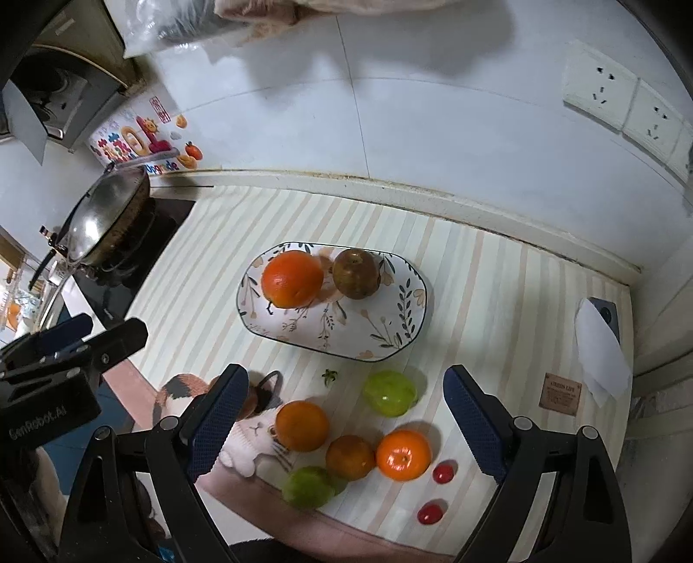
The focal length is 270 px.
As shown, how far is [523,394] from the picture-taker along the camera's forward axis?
0.28 m

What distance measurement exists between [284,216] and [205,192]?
298 millimetres

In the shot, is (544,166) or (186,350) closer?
(544,166)

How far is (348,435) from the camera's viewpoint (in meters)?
0.30

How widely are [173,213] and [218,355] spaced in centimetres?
45.4

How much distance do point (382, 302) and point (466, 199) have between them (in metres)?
0.22

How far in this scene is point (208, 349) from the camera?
38.8 centimetres

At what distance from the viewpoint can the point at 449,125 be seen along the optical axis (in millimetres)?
276

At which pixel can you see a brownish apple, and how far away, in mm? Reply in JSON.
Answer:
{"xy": [356, 273], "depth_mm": 328}

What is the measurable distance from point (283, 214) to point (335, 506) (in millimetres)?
489

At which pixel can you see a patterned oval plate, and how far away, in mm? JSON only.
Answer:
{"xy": [390, 341], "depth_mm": 329}

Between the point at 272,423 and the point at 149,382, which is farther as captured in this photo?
the point at 149,382

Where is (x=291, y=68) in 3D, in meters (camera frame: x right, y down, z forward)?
(-0.074, -0.314, 0.268)

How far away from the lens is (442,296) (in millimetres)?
358

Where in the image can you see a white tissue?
[602,359]

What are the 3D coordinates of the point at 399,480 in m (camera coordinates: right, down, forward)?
(0.060, 0.203, 0.235)

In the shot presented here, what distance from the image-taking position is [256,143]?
43.8 centimetres

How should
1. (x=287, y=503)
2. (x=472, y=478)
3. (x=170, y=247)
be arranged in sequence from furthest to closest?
(x=170, y=247)
(x=287, y=503)
(x=472, y=478)

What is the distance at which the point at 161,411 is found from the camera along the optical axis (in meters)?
0.35

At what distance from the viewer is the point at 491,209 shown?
361 millimetres
